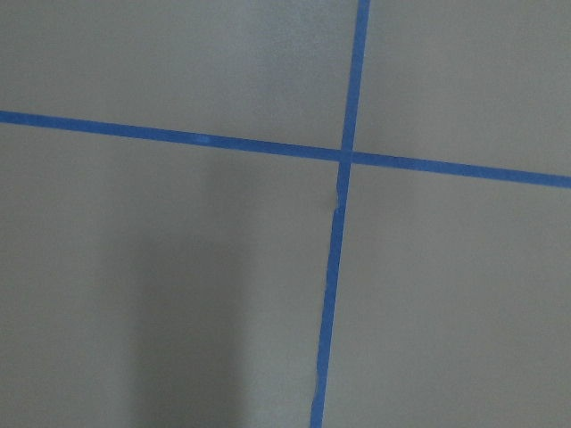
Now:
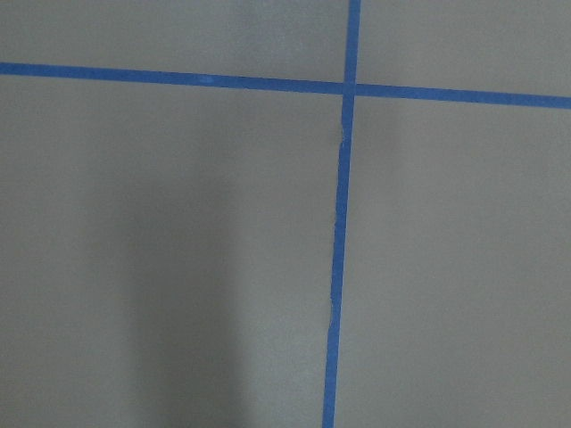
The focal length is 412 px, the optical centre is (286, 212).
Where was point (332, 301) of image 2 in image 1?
[317, 372]
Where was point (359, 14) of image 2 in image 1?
[360, 84]
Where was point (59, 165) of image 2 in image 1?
[49, 216]
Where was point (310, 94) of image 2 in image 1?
[306, 160]
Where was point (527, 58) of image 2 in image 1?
[527, 135]
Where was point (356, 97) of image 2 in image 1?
[353, 165]
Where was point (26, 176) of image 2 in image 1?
[15, 225]
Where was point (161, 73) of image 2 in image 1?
[159, 130]
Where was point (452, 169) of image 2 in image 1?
[447, 243]
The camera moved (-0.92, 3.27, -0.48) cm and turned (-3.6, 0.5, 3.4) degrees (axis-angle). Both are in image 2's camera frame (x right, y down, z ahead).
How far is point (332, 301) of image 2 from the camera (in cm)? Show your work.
In image 1: (317, 372)
Lens distortion: small
Corrected for the turn = (317, 372) rotated by (3.6, -0.5, -3.4) degrees = (321, 341)
Disparity in y = 341 − 301 = 40 px
Pixels from centre = 341 − 212 = 129 px
Depth = (focal length × move down − pixels from centre × move ahead) ÷ disparity = (412 × 3.27 − 129 × (-0.48)) ÷ 40 = (1347.24 − (-61.92)) ÷ 40 = 1409.16 ÷ 40 = 35.2 cm
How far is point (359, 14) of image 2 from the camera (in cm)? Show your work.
In image 1: (360, 84)
Lens distortion: small
Corrected for the turn = (360, 84) rotated by (3.6, -0.5, -3.4) degrees = (349, 51)
Disparity in y = 51 − 14 = 37 px
Pixels from centre = 51 − 212 = -161 px
Depth = (focal length × move down − pixels from centre × move ahead) ÷ disparity = (412 × 3.27 − (-161) × (-0.48)) ÷ 37 = (1347.24 − 77.28) ÷ 37 = 1269.96 ÷ 37 = 34.3 cm
